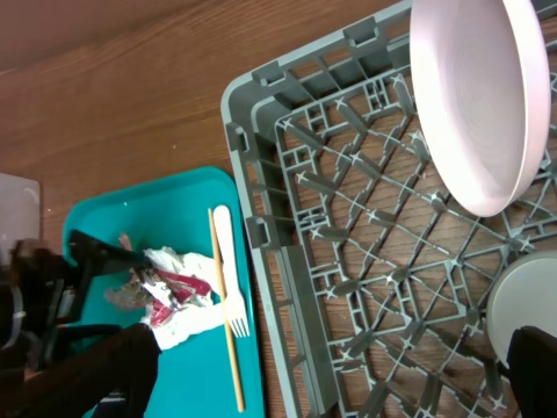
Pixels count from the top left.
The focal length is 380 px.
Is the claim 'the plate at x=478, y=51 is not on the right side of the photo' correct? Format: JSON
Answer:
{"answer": "no"}
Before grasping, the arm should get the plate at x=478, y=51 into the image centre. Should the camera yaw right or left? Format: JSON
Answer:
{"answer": "right"}
